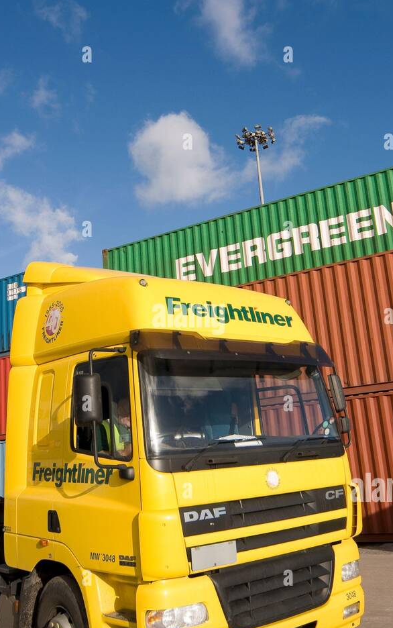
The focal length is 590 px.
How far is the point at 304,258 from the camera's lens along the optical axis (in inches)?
489

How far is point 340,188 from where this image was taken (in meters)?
12.4

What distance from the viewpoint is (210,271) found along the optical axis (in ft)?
44.2

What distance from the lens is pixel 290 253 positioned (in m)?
12.6

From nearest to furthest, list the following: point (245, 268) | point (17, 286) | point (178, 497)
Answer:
point (178, 497) → point (245, 268) → point (17, 286)

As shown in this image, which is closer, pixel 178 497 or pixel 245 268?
pixel 178 497

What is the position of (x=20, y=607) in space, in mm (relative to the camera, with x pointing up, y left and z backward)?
(-2338, 1404, -4524)

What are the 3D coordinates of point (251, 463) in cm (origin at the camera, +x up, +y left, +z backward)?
(-104, -38, -401)

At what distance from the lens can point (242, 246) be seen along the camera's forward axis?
1326cm

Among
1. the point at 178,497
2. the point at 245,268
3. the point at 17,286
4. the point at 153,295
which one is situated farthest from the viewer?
the point at 17,286

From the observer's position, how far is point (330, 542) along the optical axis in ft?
14.5

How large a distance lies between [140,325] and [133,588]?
1.72 metres

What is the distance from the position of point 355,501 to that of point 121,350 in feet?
7.41

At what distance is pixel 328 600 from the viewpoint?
418 cm

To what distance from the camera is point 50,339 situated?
16.4ft

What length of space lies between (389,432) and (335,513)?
6652mm

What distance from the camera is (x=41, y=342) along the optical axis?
511 centimetres

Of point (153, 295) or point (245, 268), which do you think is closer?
point (153, 295)

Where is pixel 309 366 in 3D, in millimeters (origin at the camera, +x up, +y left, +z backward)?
(-447, -957, -4957)

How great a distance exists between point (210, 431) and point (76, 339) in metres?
1.35

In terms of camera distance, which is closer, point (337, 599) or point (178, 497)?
point (178, 497)

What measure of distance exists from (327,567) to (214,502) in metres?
1.25

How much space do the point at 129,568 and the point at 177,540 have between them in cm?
37
